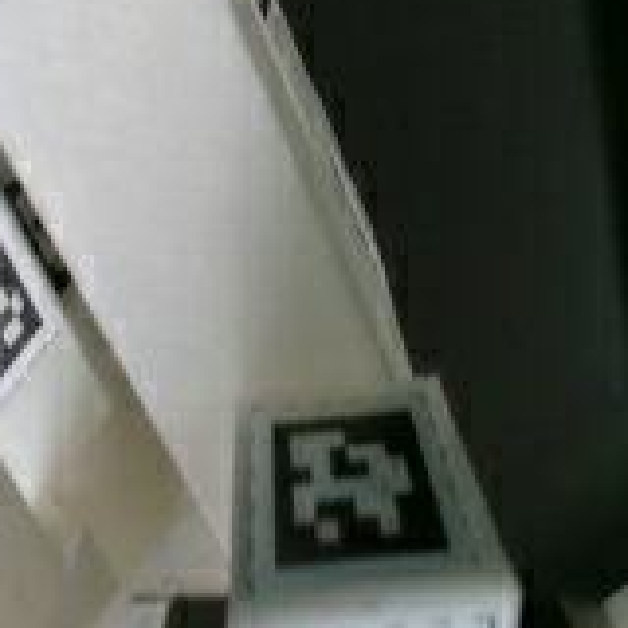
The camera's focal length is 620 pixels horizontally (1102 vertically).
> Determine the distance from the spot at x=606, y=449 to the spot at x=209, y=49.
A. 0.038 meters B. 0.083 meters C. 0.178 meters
C
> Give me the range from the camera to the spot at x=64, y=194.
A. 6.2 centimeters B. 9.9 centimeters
B
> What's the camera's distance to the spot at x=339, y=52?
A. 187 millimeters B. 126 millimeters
A
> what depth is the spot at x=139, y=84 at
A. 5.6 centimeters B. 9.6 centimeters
B
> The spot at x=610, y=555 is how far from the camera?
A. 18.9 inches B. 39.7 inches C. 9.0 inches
C
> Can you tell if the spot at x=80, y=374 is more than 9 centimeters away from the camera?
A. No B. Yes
B
